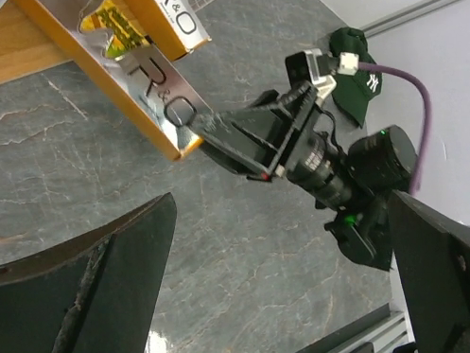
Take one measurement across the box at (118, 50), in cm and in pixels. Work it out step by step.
Real span ≈ 5.3 cm
Edges: (91, 78), (138, 32)
Span in pixels = √((138 − 91)² + (78 − 32)²) = 66 px
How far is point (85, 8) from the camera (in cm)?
27.7
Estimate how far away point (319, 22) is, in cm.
83.5
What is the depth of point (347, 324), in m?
0.664
